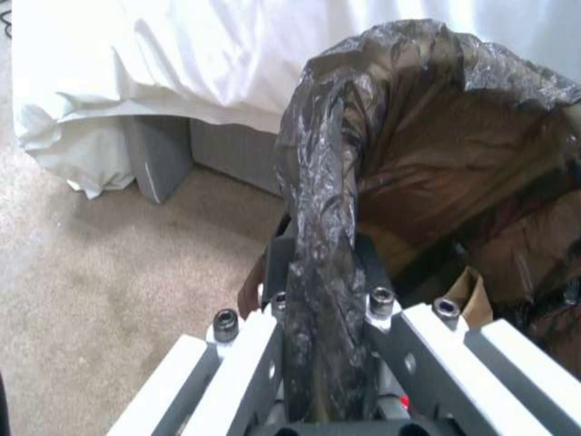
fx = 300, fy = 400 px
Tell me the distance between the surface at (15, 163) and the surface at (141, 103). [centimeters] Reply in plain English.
distance from the surface at (15, 163) to the surface at (141, 103) is roughly 55.4 centimetres
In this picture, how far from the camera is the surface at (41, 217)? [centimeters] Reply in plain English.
The scene depth at the surface at (41, 217) is 68.7 centimetres.
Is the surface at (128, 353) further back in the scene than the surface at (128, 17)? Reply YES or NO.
YES
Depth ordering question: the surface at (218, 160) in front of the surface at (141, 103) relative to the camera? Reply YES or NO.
NO
